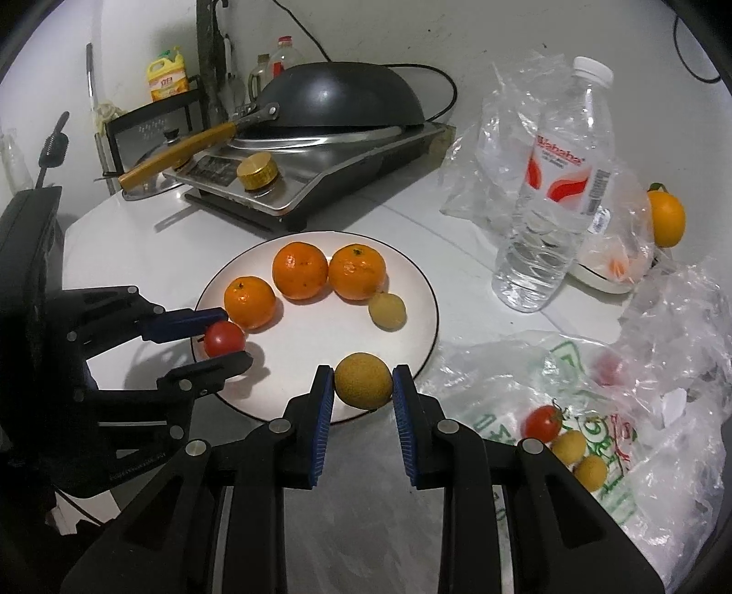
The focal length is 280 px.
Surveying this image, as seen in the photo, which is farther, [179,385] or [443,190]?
[443,190]

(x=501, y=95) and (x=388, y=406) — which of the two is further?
(x=501, y=95)

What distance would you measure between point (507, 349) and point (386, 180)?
0.343 metres

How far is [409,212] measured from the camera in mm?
346

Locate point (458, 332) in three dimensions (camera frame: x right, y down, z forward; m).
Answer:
(0.077, 0.027, 0.217)

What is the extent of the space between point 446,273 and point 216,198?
13.07 inches

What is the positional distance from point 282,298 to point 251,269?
0.040 metres

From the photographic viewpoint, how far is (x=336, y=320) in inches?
8.39

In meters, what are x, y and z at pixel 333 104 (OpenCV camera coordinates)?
(-0.038, -0.263, 0.315)

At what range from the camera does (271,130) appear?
0.329m

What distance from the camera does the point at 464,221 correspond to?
338 millimetres

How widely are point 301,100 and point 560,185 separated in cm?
33.8

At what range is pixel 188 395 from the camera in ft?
0.381

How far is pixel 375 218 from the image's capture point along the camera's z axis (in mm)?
333

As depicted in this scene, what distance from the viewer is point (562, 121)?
0.415 ft

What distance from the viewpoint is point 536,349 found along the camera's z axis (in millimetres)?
162

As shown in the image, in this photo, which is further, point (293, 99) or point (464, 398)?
point (293, 99)

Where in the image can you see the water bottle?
(554, 183)
